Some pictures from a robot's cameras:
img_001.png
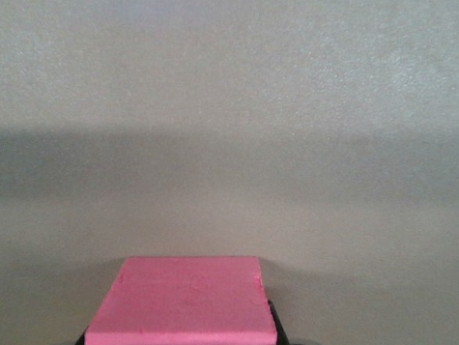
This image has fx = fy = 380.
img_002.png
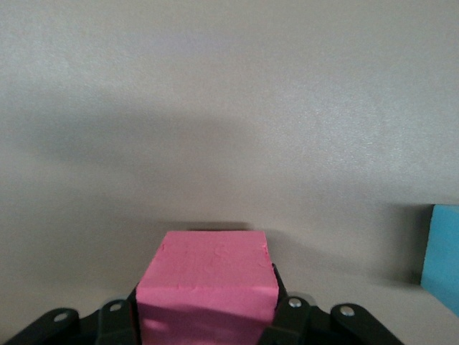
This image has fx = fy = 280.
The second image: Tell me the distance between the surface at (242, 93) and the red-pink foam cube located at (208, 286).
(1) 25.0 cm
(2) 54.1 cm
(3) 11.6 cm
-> (3)
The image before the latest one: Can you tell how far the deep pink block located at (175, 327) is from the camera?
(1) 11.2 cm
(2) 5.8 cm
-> (1)
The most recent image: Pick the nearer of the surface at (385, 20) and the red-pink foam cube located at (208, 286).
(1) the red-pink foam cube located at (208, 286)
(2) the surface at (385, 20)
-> (1)
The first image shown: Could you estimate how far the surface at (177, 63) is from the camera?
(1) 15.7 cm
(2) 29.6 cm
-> (1)
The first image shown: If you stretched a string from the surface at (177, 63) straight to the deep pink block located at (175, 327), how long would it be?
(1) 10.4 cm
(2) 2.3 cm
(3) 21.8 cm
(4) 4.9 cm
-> (1)
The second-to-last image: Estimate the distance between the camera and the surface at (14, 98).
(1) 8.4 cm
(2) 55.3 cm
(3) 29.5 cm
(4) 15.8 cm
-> (4)
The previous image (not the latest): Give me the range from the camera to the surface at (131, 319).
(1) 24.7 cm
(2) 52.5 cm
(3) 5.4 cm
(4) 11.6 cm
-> (4)
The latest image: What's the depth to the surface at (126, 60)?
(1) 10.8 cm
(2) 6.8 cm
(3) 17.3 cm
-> (3)
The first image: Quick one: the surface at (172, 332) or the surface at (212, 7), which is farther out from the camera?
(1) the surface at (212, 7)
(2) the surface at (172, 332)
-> (1)
